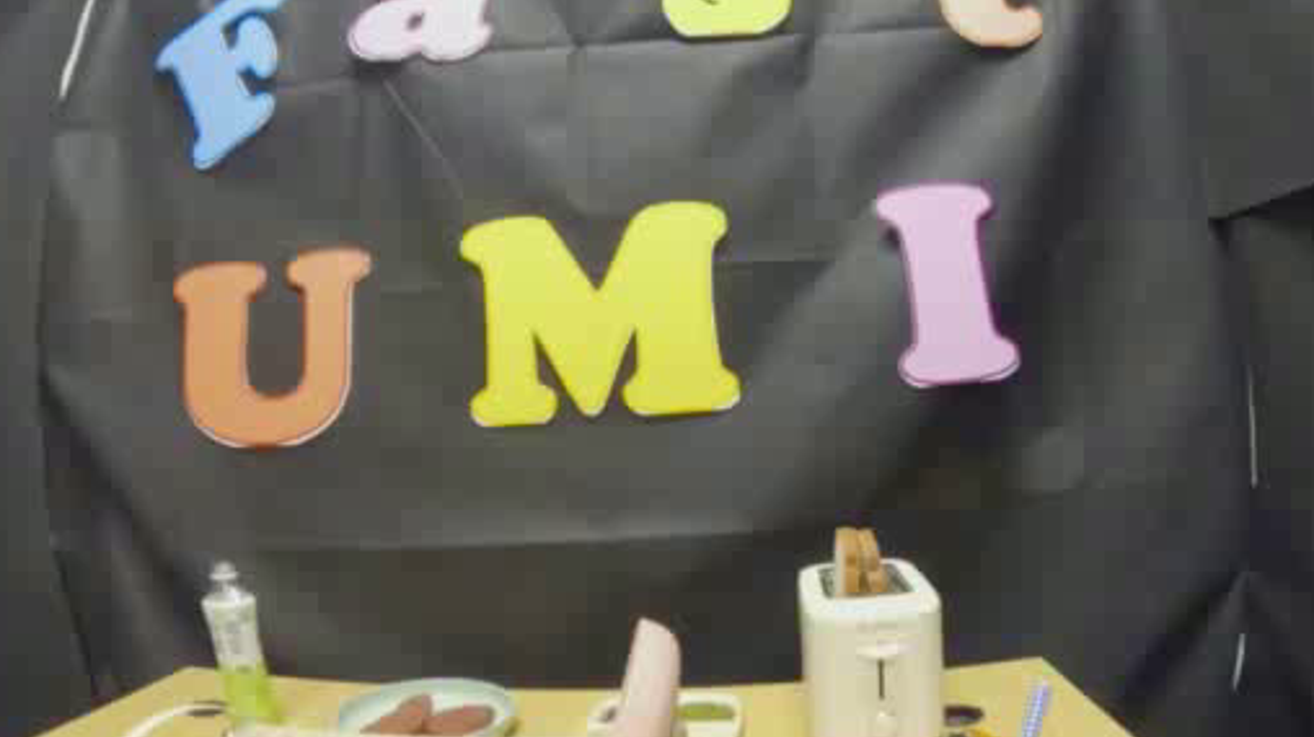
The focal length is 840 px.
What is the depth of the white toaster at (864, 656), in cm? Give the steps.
Physical span: about 12.1 cm
Edge pixels: (802, 661), (941, 652)
Span in the image = sqrt((941 - 802)^2 + (661 - 652)^2) = 139 px
Depth = focal length * physical span / span in the image = 840 * 12.1 / 139 = 73.1 cm
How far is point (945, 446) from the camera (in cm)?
102.1
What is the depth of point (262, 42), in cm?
99.0
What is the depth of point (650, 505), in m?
1.013
